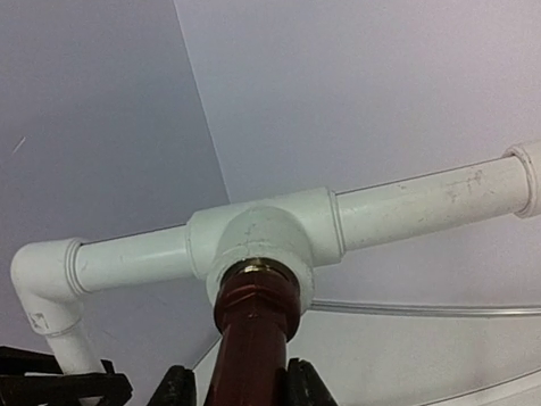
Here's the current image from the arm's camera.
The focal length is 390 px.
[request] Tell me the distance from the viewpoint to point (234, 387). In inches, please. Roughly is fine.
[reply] 3 in
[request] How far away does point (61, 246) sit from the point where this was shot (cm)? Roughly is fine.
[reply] 17 cm
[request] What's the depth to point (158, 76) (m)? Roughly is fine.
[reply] 0.61 m
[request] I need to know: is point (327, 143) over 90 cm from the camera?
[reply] No
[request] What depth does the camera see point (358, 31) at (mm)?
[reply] 531 mm
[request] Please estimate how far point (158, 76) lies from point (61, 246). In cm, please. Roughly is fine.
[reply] 50 cm
